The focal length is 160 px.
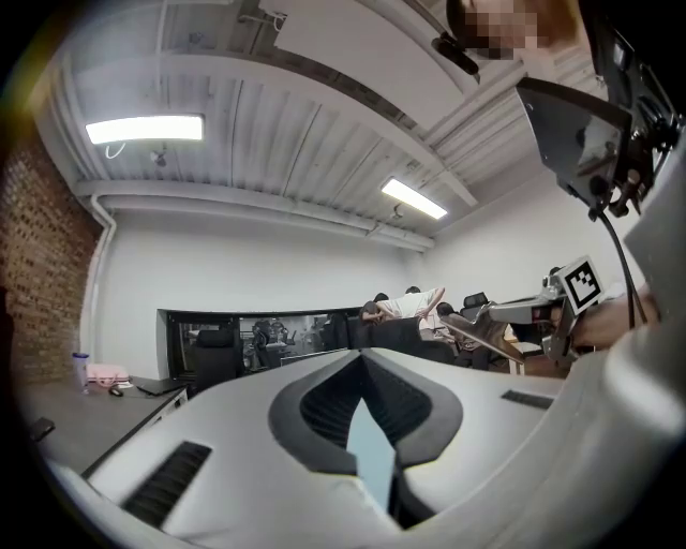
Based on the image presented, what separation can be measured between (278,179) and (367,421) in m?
2.362

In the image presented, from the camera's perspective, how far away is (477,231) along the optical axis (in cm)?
234.0

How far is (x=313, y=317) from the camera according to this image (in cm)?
230.5

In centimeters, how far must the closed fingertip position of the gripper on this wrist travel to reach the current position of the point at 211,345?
190.8

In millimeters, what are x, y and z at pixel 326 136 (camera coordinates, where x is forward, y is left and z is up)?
(1367, 219, 1396)

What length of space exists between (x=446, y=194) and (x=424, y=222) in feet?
2.546

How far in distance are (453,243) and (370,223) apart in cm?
174.8

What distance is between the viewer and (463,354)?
139.8 centimetres

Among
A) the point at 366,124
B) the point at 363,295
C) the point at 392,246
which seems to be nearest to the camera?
the point at 366,124

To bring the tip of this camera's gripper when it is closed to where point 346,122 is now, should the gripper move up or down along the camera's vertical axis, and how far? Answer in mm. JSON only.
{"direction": "up", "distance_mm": 1514}

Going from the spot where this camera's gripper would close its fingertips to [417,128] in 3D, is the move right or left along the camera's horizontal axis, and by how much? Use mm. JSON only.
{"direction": "right", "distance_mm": 726}

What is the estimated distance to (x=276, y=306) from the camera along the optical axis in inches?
75.96

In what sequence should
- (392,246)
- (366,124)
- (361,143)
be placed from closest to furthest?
(366,124)
(361,143)
(392,246)

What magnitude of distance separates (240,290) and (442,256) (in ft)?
11.021

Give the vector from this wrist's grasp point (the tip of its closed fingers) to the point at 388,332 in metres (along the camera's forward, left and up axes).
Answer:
(0.710, -0.211, -0.273)

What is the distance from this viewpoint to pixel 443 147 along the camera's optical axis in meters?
1.465

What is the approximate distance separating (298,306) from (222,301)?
945mm

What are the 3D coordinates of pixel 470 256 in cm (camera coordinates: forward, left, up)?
(244.9, -215.9, 27.1)

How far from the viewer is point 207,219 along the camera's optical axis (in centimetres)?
167.4

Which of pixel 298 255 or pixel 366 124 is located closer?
pixel 366 124

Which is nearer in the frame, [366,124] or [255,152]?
[366,124]

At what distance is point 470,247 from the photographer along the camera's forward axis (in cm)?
245.0

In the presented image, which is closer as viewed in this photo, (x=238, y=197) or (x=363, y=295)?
(x=238, y=197)

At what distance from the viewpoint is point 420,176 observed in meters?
1.979

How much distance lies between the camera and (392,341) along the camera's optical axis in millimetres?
787

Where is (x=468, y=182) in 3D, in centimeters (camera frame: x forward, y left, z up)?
(206.9, -197.8, 146.1)

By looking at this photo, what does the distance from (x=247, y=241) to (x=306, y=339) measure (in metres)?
1.572
